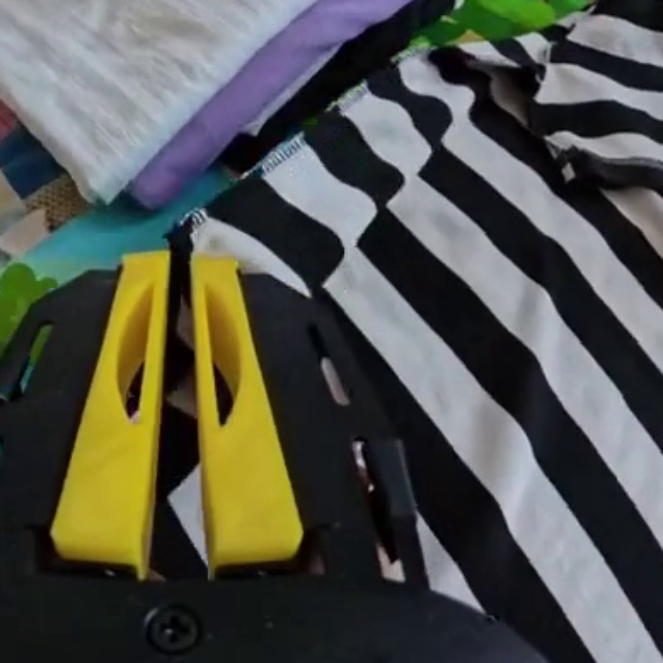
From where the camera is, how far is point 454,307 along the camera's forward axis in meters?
0.354

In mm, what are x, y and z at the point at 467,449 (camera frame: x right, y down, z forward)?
(94, 79, 323)

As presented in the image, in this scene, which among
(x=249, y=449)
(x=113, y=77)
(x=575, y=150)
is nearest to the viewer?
(x=249, y=449)

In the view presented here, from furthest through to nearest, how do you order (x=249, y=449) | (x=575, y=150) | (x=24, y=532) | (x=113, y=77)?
(x=575, y=150) → (x=113, y=77) → (x=249, y=449) → (x=24, y=532)

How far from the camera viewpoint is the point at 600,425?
337 mm

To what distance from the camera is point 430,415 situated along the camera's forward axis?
32.7cm

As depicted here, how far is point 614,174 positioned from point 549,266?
0.118 metres

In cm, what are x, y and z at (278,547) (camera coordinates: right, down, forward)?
(-0.6, 3.2, 6.7)

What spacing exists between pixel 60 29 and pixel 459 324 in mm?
400

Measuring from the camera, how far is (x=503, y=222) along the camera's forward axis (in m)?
0.379

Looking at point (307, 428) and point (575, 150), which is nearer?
point (307, 428)

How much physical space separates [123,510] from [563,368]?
0.348 meters

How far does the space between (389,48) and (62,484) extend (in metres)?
0.438

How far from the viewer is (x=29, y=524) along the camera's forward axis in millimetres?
58

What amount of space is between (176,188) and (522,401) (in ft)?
0.980

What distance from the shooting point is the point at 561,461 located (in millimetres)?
326

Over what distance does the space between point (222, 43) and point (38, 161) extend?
218 mm

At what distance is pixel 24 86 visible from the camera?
284mm

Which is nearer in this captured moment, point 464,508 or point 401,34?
point 464,508

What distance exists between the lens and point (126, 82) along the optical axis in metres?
0.286

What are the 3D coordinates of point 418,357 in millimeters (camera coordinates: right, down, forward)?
(61, 18, 339)

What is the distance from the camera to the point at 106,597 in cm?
5.0
